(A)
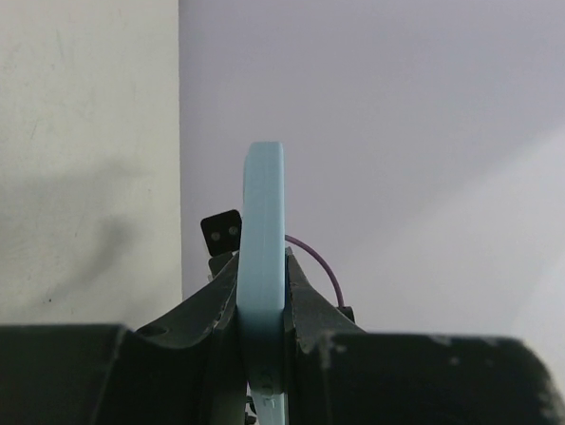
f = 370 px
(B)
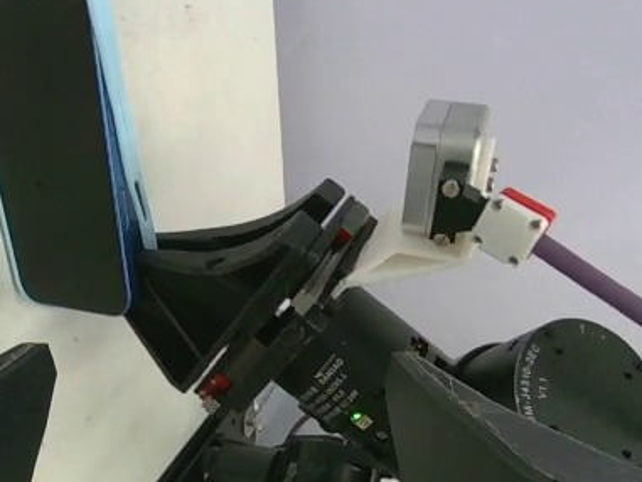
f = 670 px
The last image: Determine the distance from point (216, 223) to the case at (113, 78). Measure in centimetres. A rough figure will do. around 28 cm
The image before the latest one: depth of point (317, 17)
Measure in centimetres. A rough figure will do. around 75 cm
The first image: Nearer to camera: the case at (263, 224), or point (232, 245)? the case at (263, 224)
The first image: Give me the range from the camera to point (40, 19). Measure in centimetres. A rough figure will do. around 28 cm
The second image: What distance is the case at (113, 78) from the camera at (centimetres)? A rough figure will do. around 26 cm
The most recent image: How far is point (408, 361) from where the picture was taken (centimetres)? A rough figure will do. around 14 cm
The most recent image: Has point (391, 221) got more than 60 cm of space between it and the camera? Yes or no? no
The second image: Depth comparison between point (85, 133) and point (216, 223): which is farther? point (216, 223)
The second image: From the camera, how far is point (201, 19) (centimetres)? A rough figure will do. around 50 cm
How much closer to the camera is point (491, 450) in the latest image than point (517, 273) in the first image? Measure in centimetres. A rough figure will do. 75 cm
